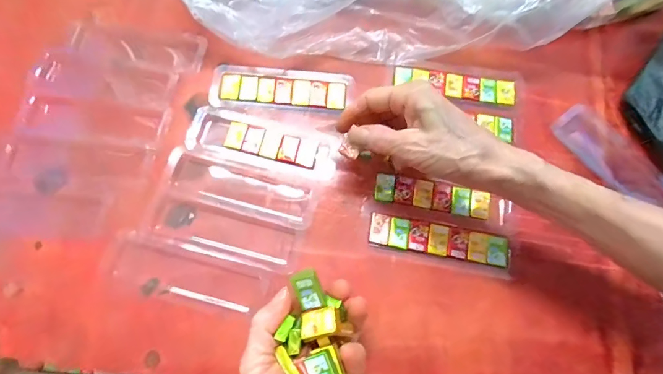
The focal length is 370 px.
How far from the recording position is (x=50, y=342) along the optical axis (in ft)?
0.987

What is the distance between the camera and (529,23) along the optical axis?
343 millimetres

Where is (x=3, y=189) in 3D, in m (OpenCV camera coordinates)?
(-0.292, 0.002, 0.329)

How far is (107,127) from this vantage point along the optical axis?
351 mm

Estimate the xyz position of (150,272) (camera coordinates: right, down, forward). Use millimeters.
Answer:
(-153, 72, 312)

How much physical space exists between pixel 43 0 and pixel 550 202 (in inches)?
20.63

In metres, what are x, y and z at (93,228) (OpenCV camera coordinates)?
(-0.208, 0.036, 0.323)

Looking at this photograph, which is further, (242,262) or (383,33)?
(383,33)

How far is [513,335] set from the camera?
30.0 centimetres

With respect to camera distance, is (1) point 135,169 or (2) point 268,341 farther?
(1) point 135,169

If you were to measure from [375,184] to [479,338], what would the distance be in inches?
6.00

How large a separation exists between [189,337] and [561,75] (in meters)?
0.431

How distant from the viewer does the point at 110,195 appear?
32.9 cm

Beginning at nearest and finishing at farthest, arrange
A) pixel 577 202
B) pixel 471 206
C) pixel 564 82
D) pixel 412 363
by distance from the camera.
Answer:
1. pixel 577 202
2. pixel 412 363
3. pixel 471 206
4. pixel 564 82

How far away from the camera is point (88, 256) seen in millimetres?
317

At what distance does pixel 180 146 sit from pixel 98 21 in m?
0.178

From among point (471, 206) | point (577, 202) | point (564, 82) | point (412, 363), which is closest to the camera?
point (577, 202)

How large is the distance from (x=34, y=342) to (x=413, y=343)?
30.6cm

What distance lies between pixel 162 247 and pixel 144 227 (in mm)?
25

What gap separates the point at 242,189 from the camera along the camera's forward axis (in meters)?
0.334

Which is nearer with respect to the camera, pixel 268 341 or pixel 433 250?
pixel 268 341

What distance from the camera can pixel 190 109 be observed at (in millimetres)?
354

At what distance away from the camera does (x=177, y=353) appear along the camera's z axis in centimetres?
29.2
